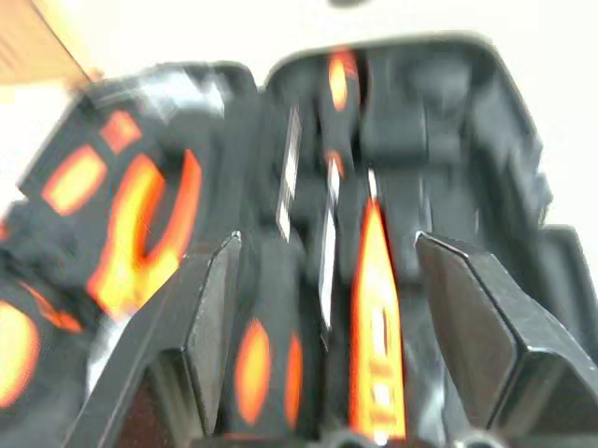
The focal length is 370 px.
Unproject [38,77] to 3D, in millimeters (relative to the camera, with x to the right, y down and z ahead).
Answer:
(-223, -129, 320)

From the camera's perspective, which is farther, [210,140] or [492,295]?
[210,140]

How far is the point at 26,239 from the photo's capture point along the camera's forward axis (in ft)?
0.619

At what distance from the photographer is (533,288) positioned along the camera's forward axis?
0.462 ft

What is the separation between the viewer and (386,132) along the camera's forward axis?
0.638ft

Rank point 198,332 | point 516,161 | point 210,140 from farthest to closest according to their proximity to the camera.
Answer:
point 210,140
point 516,161
point 198,332

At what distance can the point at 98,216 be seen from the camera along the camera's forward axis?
192 millimetres

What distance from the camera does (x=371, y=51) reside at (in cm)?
23.0

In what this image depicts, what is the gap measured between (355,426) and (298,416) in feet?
0.064

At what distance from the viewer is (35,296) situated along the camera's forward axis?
170 mm

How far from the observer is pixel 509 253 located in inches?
6.04

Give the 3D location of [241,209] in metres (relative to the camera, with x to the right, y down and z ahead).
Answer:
(-0.027, -0.008, 0.178)

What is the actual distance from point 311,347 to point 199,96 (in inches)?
6.92

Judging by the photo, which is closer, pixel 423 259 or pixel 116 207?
pixel 423 259

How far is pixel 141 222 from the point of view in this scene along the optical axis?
0.629 feet

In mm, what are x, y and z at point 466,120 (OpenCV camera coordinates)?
(88, -55, 192)

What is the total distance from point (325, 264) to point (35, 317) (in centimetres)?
13.0

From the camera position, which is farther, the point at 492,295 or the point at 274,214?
the point at 274,214

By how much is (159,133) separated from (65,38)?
15.5cm

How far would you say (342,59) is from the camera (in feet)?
0.759

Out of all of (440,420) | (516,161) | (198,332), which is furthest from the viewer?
(516,161)

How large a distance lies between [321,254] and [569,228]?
3.90 inches

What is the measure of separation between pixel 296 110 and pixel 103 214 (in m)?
0.121
